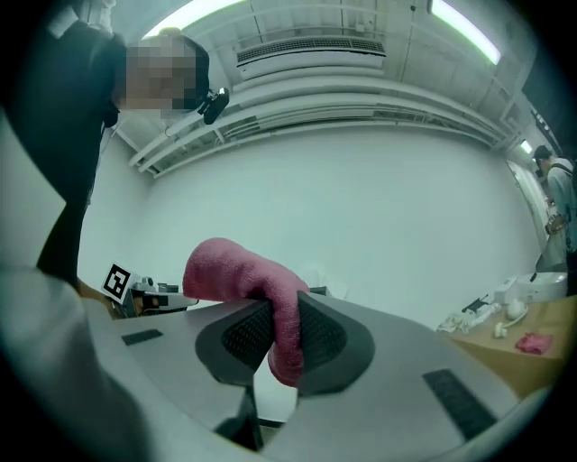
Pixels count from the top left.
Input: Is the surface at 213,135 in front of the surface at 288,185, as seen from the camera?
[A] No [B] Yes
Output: [A] No
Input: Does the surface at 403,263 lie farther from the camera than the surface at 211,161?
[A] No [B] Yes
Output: [A] No
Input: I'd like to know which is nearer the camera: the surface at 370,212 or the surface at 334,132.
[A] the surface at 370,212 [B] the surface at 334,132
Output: [A] the surface at 370,212
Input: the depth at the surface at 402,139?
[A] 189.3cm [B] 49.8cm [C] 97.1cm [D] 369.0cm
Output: [C] 97.1cm
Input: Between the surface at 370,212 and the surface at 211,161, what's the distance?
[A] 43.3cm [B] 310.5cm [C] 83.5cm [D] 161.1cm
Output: [D] 161.1cm
